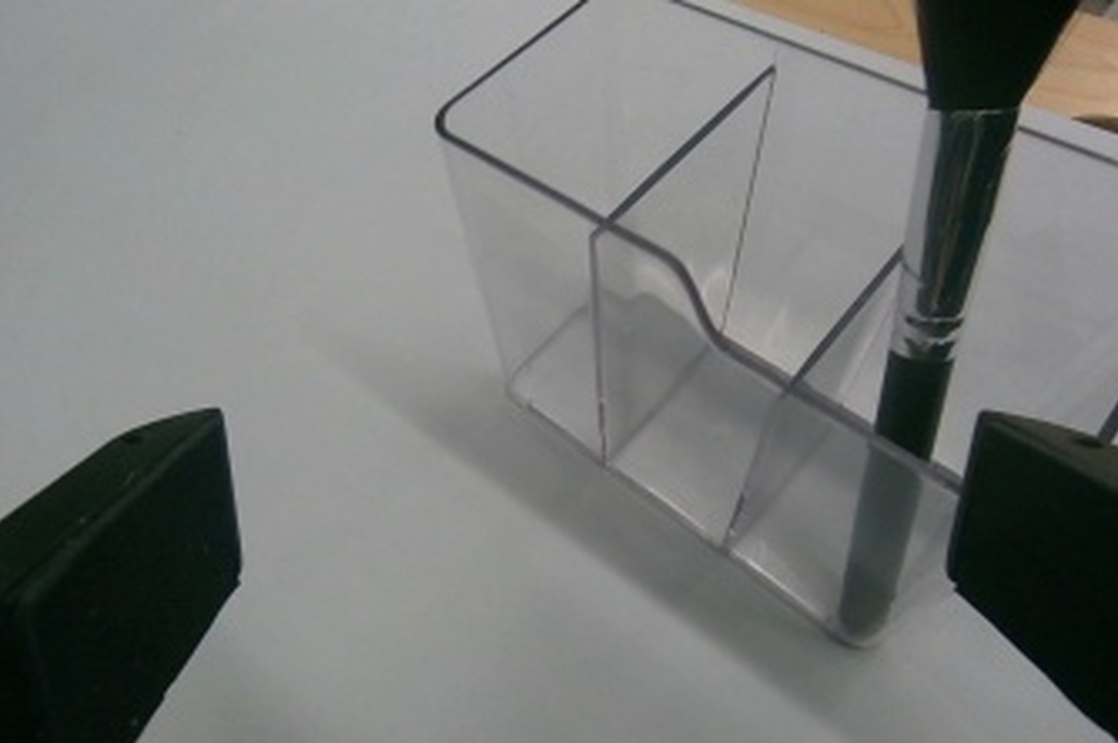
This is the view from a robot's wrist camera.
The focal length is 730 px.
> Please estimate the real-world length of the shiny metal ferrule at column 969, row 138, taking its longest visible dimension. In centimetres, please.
I'd put the shiny metal ferrule at column 969, row 138 at 4.5cm.
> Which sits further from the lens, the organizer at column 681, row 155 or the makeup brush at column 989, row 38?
I think the organizer.
